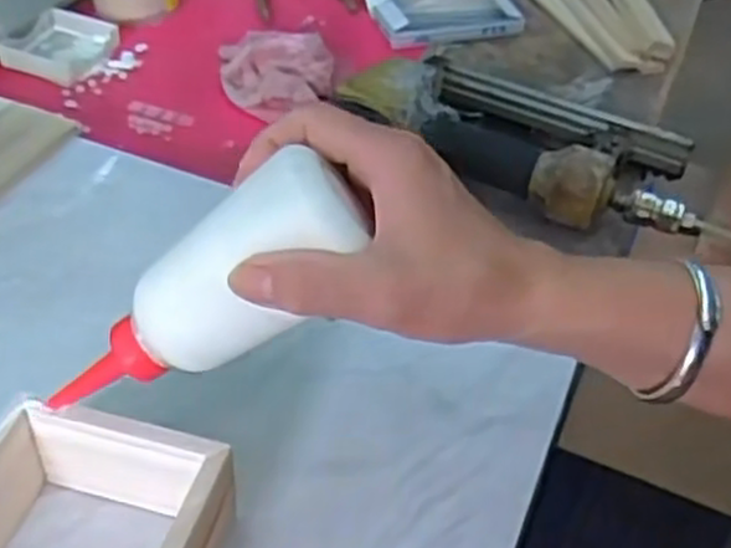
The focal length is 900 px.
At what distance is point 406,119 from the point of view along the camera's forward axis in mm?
599

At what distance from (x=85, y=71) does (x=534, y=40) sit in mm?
388

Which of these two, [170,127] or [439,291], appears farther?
[170,127]

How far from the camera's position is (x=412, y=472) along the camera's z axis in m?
0.451

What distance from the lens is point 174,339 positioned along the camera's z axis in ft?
1.189

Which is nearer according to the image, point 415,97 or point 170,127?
point 415,97

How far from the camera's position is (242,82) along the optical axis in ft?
2.347

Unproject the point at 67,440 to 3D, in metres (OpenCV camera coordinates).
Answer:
(-0.132, 0.074, 0.400)

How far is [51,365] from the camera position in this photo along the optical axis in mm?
496

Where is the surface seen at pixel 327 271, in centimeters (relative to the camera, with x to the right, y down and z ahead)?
(-1.4, -0.1, 33.6)

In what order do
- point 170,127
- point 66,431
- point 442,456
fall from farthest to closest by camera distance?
point 170,127 > point 442,456 > point 66,431

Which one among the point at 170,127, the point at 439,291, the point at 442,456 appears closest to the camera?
the point at 439,291

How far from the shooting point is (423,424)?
0.472 meters

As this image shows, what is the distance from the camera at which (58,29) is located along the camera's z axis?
776 millimetres

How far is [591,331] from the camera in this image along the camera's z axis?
1.169 feet

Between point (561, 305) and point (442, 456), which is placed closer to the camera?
point (561, 305)

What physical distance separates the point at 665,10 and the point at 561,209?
1.250ft

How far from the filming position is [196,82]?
2.431 feet

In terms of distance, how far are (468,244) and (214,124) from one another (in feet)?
1.247

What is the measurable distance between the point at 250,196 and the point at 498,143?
315mm

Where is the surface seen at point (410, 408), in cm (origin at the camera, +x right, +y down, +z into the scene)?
(2.4, 7.1, 48.0)

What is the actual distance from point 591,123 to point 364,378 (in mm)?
291

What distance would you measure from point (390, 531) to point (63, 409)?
160 mm
